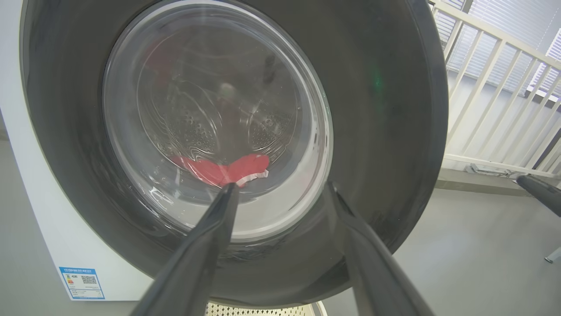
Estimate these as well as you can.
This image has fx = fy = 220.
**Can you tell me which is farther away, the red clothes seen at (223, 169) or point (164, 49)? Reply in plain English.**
Comparing the red clothes seen at (223, 169) with point (164, 49), the object at greater depth is the red clothes seen at (223, 169).

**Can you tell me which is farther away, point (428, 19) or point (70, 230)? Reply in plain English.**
Comparing point (428, 19) with point (70, 230), the object at greater depth is point (70, 230).

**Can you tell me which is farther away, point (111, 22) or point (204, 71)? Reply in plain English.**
Comparing point (111, 22) with point (204, 71), the object at greater depth is point (204, 71).

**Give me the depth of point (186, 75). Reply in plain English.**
In this image, the depth of point (186, 75) is roughly 34.3 cm.

